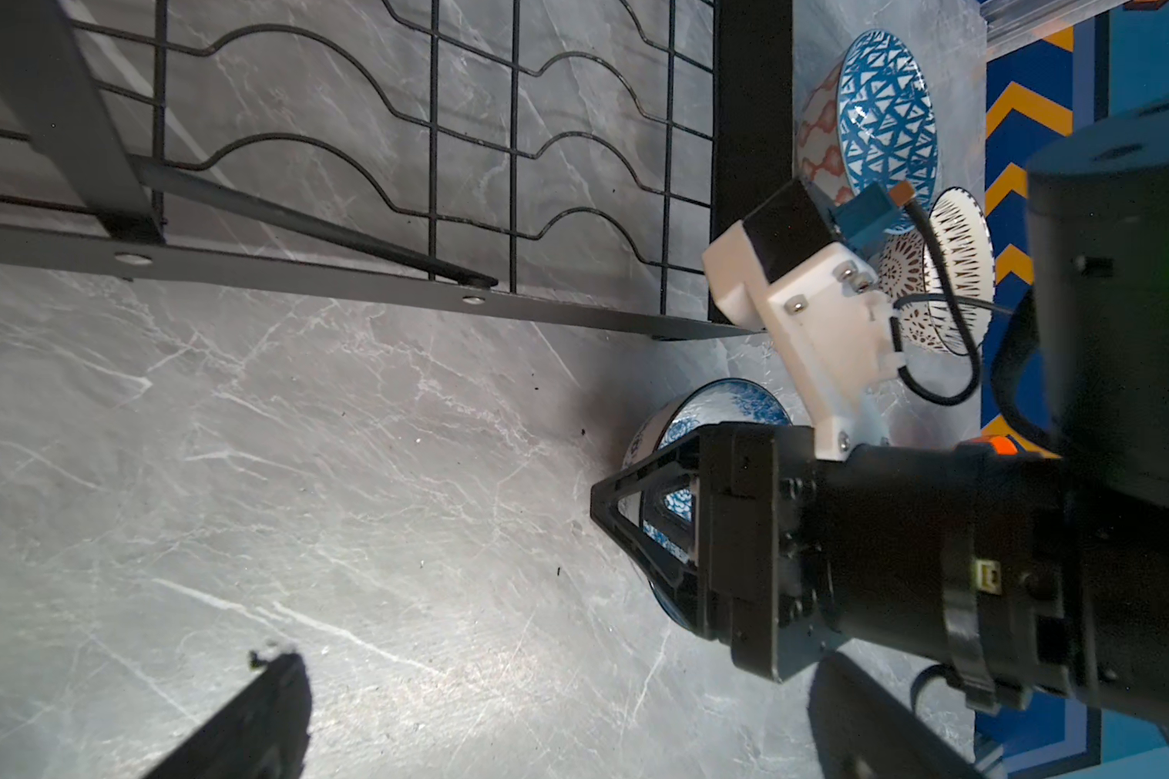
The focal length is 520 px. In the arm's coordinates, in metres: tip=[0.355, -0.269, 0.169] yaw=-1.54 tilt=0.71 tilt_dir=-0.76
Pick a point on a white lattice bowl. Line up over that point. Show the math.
White lattice bowl: pixel (903, 266)
Going straight down, the gripper lands at: (372, 518)
Error right in the picture ≈ 0.342 m
Error up in the picture ≈ 0.132 m
Picture right, in the arm's axes = (cos(yaw), sin(yaw)) = (cos(-1.54), sin(-1.54)) = (0.031, -1.000)
Picture up, in the arm's axes = (-sin(yaw), cos(yaw)) = (1.000, 0.031)
Move = error right × picture right + error up × picture up = 0.342 × (0.031, -1.000) + 0.132 × (1.000, 0.031) = (0.143, -0.338) m
New position = tip + move = (0.355, -0.269) + (0.143, -0.338) = (0.498, -0.607) m
Distance to move = √(0.143² + (-0.338)²) = 0.367 m
Lined up before the move (within 0.02 m)? 0.367 ≥ 0.02, so no
